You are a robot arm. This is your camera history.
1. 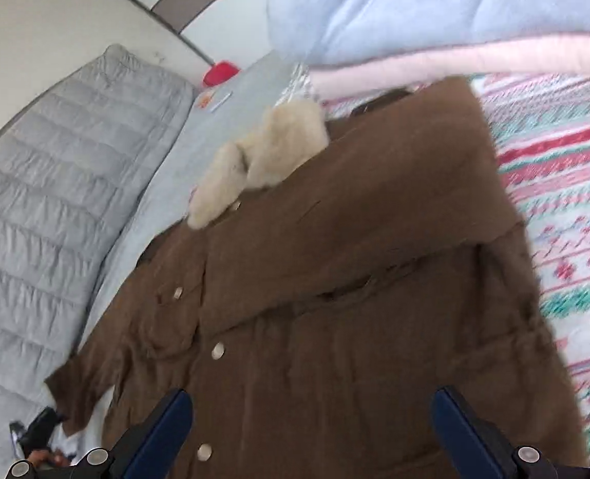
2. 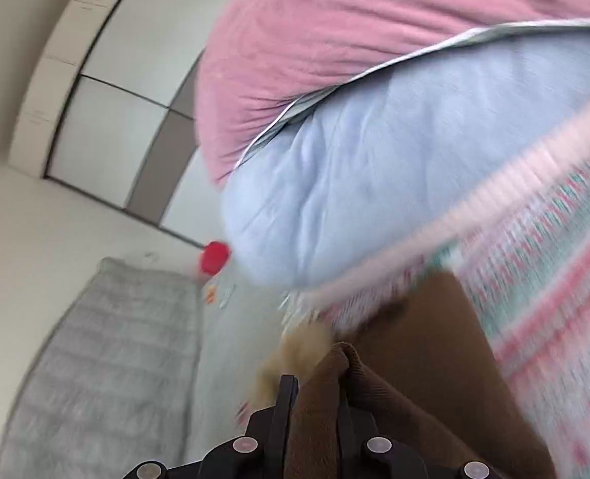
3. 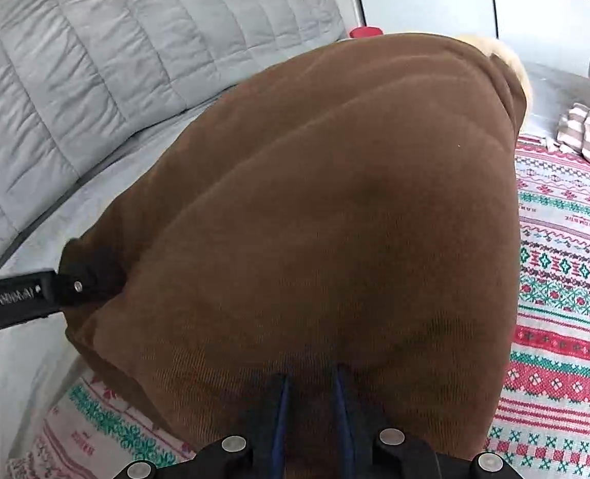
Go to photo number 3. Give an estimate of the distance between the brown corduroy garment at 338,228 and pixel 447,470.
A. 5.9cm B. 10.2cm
B
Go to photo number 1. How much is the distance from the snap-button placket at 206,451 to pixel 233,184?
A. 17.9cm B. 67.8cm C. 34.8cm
C
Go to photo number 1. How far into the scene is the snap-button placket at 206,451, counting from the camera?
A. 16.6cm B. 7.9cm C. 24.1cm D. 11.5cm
C
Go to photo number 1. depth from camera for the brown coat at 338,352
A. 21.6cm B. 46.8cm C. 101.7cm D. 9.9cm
A
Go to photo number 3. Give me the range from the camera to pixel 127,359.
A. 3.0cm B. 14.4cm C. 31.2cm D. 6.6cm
B
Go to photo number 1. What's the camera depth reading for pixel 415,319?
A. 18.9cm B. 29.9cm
A
